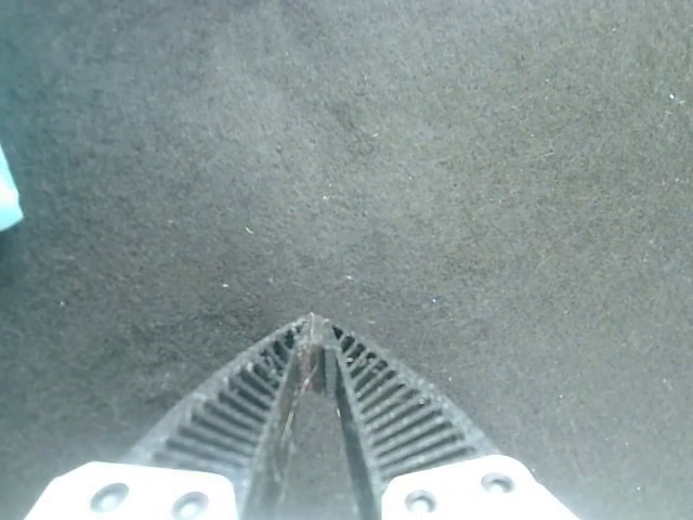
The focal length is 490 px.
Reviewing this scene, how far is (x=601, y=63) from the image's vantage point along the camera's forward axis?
0.587 feet

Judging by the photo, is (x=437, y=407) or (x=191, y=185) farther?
(x=191, y=185)

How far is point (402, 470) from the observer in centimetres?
8.0

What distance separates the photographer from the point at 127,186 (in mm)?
142

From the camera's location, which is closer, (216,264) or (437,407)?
(437,407)

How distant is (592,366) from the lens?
0.156m

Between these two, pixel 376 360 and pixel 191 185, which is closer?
pixel 376 360

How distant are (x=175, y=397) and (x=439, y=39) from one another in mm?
142

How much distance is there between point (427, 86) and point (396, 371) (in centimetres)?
10.4

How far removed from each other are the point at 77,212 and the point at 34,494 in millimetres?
75

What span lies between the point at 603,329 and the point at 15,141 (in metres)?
0.187

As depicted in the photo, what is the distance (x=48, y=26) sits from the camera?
5.79 inches

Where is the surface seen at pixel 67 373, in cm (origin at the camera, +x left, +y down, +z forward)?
(7.8, 3.0, 13.1)

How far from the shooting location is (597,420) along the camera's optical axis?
0.153 meters

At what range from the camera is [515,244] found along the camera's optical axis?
0.524 ft

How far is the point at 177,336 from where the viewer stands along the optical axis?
5.38 inches

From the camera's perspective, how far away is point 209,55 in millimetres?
154

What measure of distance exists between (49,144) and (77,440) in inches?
3.26

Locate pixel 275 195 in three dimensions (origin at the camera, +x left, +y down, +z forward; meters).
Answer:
(0.026, -0.020, 0.149)

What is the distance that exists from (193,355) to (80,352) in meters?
0.029

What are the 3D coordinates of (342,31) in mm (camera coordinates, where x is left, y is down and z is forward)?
(6, -76, 163)
